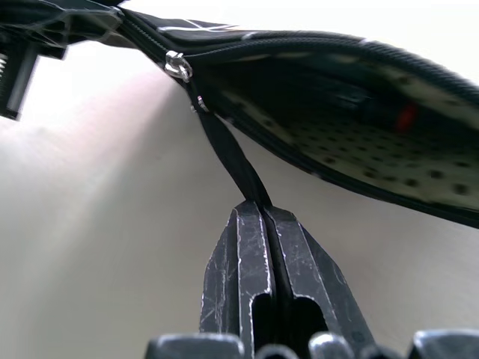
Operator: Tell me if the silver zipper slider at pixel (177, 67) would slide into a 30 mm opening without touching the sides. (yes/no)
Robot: yes
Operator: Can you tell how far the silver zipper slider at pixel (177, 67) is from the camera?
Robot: 106 mm, roughly.
